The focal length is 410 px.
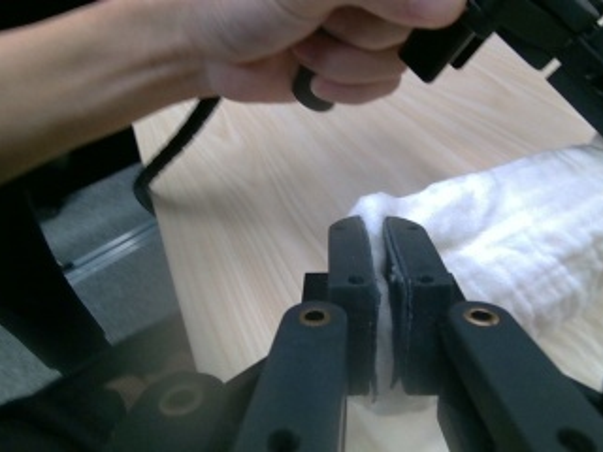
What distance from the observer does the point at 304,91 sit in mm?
196

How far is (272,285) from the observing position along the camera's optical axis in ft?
0.737

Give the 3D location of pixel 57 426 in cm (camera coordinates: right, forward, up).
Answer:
(-16.2, 28.5, -13.4)

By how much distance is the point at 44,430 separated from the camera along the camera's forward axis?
0.287 m

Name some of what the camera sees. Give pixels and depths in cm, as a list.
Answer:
- cloth [551,221]: 11.5 cm

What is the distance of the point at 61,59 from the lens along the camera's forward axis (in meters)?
0.198

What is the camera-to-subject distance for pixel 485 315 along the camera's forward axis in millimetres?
70

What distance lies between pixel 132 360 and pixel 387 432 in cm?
32.2

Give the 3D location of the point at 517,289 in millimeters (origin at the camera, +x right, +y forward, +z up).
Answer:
(57, 104, -17)

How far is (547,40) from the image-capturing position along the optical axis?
0.126 meters

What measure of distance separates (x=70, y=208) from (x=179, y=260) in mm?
1575

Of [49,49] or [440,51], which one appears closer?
[440,51]

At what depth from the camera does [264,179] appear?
0.947 ft

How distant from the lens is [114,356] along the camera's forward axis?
16.74 inches

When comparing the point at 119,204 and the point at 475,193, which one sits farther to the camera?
the point at 119,204

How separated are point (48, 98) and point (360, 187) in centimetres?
17.0

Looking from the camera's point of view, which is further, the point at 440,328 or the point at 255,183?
the point at 255,183

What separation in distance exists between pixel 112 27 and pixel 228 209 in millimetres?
124
